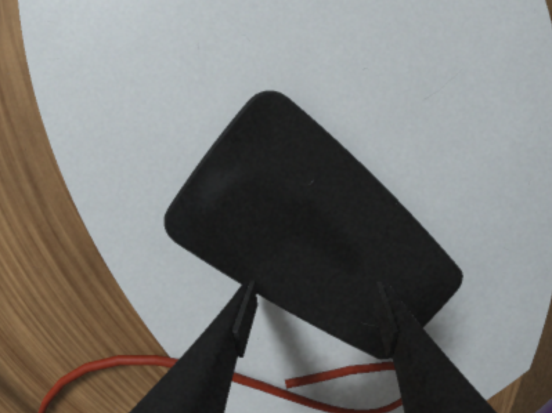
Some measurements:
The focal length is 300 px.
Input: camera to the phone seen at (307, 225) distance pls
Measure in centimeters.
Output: The camera is 12.2 centimeters from the phone seen at (307, 225).
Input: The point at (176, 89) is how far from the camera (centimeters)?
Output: About 10.9 centimeters.
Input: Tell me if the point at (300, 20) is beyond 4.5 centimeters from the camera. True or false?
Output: True
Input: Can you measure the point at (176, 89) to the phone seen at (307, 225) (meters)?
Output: approx 0.079 meters
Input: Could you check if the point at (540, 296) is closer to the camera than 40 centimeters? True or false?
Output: True
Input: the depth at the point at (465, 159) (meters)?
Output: Maybe 0.131 meters.
